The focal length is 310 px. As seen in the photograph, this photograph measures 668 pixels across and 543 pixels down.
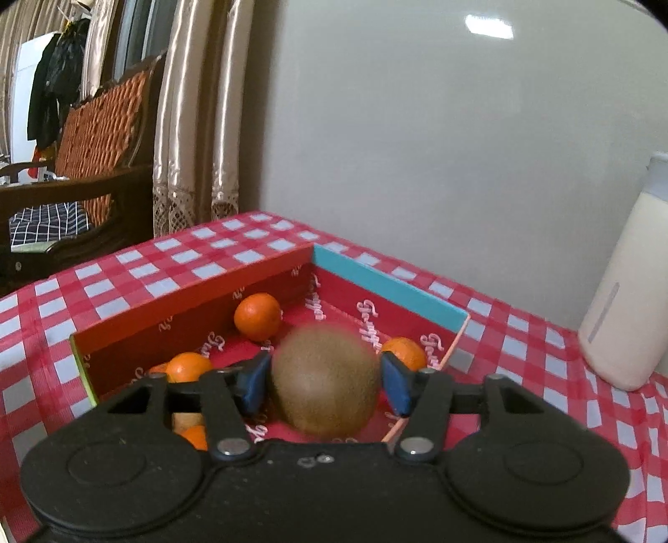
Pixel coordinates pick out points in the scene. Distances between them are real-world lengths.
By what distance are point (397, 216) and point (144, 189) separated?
1.880 feet

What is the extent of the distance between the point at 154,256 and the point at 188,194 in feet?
0.82

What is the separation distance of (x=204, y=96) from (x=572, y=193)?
643mm

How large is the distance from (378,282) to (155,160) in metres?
0.54

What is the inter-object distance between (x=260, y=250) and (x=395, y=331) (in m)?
0.22

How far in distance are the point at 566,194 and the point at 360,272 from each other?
1.005 ft

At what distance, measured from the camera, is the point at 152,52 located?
91.5 cm

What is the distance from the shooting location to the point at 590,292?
317 millimetres

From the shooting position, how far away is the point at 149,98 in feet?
1.83

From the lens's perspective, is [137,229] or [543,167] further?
[137,229]

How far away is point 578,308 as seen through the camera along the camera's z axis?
0.33 m

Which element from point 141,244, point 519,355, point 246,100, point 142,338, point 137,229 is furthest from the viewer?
point 137,229

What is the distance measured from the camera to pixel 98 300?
25.8 centimetres

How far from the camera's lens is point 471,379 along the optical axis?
23.6 cm

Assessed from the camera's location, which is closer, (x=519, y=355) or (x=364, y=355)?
(x=364, y=355)

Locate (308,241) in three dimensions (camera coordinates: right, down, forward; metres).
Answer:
(-0.026, -0.061, 0.458)

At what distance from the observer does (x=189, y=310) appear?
0.21 metres

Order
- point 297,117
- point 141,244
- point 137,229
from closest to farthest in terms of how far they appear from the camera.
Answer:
point 141,244
point 297,117
point 137,229

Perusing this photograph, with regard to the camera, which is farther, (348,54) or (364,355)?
(348,54)

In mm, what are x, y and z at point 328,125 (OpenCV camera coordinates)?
(4, -270, 486)

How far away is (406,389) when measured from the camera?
90 millimetres

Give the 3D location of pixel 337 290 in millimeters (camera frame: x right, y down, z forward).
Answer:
(10, 7, 297)

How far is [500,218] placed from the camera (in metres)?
0.38
